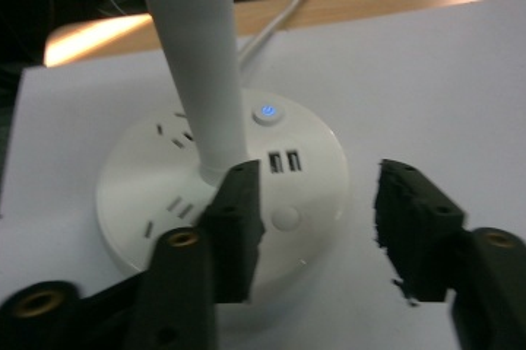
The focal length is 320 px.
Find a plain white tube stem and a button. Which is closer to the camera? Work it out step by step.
Plain white tube stem: pixel (195, 22), depth ~ 8.2 cm
Button: pixel (268, 113), depth ~ 16.9 cm
Depths: 8.2 < 16.9
Closer: plain white tube stem
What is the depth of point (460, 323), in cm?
7.0
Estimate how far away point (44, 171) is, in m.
0.182
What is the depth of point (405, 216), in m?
0.085
